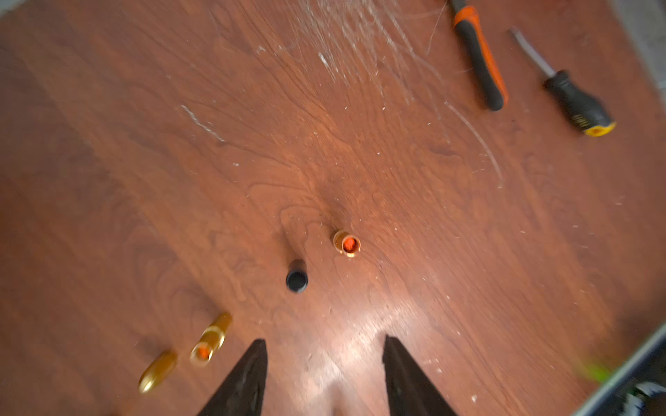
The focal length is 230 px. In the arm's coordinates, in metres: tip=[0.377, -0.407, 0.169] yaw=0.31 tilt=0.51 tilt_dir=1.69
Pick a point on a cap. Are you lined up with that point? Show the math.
Cap: pixel (297, 278)
Going straight down, the gripper lands at: (312, 267)
Offset right in the picture ≈ -0.015 m
Offset up in the picture ≈ 0.000 m
Picture right, in the arm's axes = (cos(yaw), sin(yaw)) = (cos(0.31), sin(0.31)) = (0.952, 0.305)
Picture up, in the arm's axes = (-sin(yaw), cos(yaw)) = (-0.305, 0.952)
Move = offset right · picture right + offset up · picture up = -0.015 · (0.952, 0.305) + 0.000 · (-0.305, 0.952) = (-0.014, -0.005) m
Target = tip + move = (0.377, -0.407) + (-0.014, -0.005) = (0.363, -0.412) m
Length of the move = √((-0.014)² + (-0.005)²) = 0.015 m
Lined up (within 0.02 m)? 0.015 < 0.02, so yes
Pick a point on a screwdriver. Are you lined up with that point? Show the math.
Screwdriver: pixel (576, 104)
Going straight down, the gripper lands at: (312, 267)
Offset right in the picture ≈ 0.311 m
Offset up in the picture ≈ 0.175 m
Picture right, in the arm's axes = (cos(yaw), sin(yaw)) = (cos(0.31), sin(0.31)) = (0.952, 0.305)
Picture up, in the arm's axes = (-sin(yaw), cos(yaw)) = (-0.305, 0.952)
Move = offset right · picture right + offset up · picture up = 0.311 · (0.952, 0.305) + 0.175 · (-0.305, 0.952) = (0.243, 0.261) m
Target = tip + move = (0.377, -0.407) + (0.243, 0.261) = (0.620, -0.146) m
Length of the move = √(0.243² + 0.261²) = 0.357 m
Lined up (within 0.02 m)? 0.357 ≥ 0.02, so no
